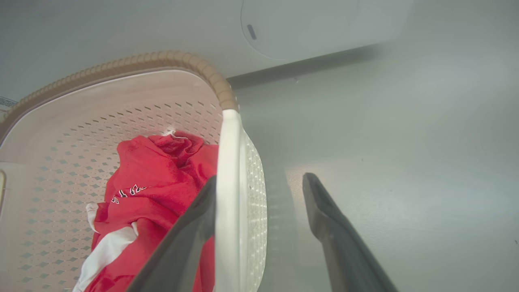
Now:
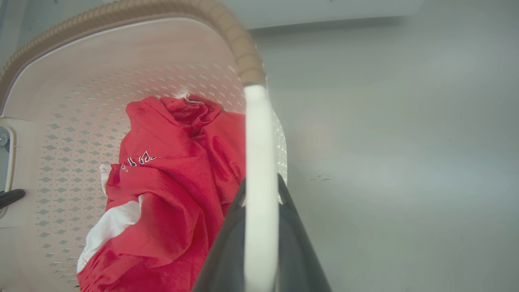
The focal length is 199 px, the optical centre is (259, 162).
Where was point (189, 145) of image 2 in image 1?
moved
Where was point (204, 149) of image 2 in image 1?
moved
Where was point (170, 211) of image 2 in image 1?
moved
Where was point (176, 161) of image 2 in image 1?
moved
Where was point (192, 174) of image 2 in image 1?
moved
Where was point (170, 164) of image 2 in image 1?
moved
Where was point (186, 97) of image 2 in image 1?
moved
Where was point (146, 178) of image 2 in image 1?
moved
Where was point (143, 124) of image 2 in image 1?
moved
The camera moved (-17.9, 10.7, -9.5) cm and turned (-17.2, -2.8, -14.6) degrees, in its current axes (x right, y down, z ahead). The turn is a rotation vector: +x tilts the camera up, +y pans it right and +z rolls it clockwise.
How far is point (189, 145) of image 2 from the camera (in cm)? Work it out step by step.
In image 1: it moved, so can't triangulate
Depth by eye ≈ 19.2 cm
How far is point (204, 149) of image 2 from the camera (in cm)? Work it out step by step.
In image 1: it moved, so can't triangulate
Depth by eye ≈ 19.4 cm
